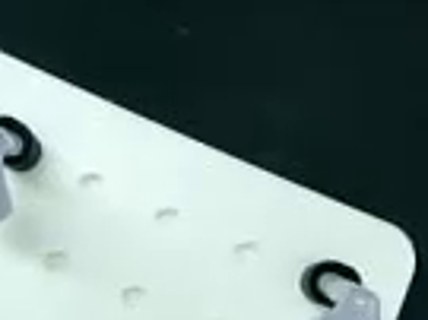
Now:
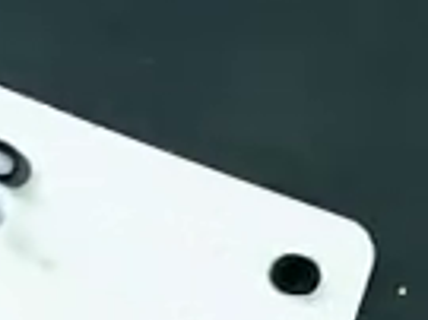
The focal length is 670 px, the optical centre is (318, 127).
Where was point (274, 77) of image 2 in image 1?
[311, 64]
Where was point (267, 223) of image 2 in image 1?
[302, 224]
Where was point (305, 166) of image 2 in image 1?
[342, 162]
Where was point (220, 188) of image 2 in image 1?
[250, 182]
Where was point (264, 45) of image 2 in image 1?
[302, 29]
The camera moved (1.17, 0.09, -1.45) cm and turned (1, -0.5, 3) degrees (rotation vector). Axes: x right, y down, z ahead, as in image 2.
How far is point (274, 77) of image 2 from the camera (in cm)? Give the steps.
Same point in image 1: (311, 64)
Lens distortion: small
Without the rotation = (311, 64) rotated by (-1, 0.5, -3) degrees = (314, 76)
Shift in x = 314 − 274 = 40 px
Pixels from centre = 314 − 318 = -4 px
Depth = (focal length × move right − pixels from centre × move ahead) ÷ shift = (670 × 1.17 − (-4) × (-1.45)) ÷ 40 = (783.9 − 5.8) ÷ 40 = 778.1 ÷ 40 = 19.5 cm
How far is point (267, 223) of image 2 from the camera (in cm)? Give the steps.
Same point in image 1: (302, 224)
Lens distortion: small
Without the rotation = (302, 224) rotated by (-1, 0.5, -3) degrees = (313, 237)
Shift in x = 313 − 267 = 46 px
Pixels from centre = 313 − 318 = -5 px
Depth = (focal length × move right − pixels from centre × move ahead) ÷ shift = (670 × 1.17 − (-5) × (-1.45)) ÷ 46 = (783.9 − 7.25) ÷ 46 = 776.65 ÷ 46 = 16.9 cm
